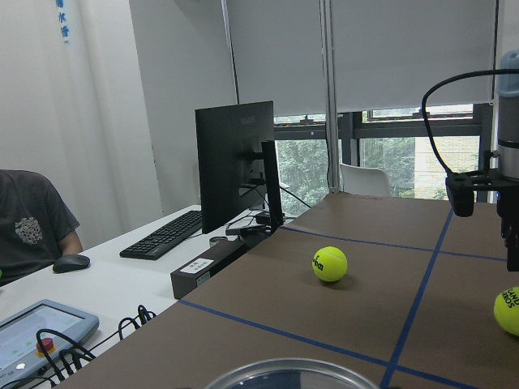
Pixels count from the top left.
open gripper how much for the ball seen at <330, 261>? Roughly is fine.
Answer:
0.07 m
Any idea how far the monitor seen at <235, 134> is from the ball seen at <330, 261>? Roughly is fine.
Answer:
0.50 m
